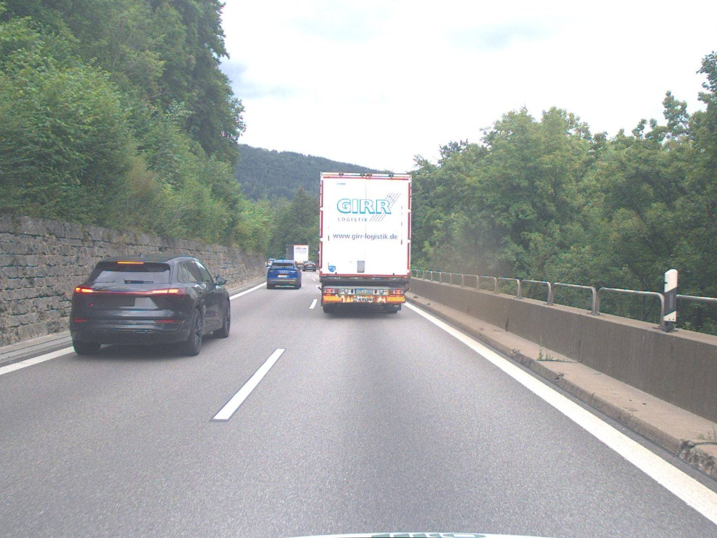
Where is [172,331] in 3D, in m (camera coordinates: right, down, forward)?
(-2.69, 0.86, 10.60)

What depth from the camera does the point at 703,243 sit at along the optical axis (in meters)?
17.5

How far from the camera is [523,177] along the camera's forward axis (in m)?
37.7

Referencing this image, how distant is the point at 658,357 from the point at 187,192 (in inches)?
961

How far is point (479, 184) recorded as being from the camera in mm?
41445

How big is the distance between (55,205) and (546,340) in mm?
10487

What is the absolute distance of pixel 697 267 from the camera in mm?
17730

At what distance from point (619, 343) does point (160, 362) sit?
630 centimetres

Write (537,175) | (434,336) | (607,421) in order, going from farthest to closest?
(537,175)
(434,336)
(607,421)

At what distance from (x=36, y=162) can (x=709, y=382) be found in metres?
13.4

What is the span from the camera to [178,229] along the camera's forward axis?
2710 cm

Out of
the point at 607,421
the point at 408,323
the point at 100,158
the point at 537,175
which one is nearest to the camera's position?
the point at 607,421

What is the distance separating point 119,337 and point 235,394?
8.55 ft

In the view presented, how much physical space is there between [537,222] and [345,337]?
26.1 meters

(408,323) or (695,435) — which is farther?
(408,323)

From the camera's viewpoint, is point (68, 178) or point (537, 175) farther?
point (537, 175)

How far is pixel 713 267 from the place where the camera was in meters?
17.8

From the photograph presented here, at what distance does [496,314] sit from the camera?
1731 cm

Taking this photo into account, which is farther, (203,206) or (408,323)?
(203,206)

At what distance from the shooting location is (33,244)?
14.5 m

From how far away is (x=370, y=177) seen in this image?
772 inches

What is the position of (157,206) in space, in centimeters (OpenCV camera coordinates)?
(-682, -204, 2493)

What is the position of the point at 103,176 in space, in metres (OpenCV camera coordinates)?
(-6.50, -2.24, 18.74)
